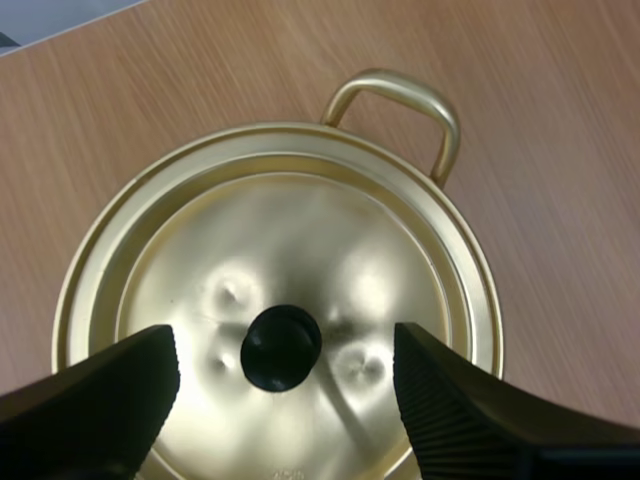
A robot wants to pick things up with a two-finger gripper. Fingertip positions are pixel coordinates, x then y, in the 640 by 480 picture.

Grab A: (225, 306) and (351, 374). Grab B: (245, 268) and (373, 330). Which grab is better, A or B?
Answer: A

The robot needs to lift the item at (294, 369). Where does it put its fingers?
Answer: [[241, 298], [335, 382]]

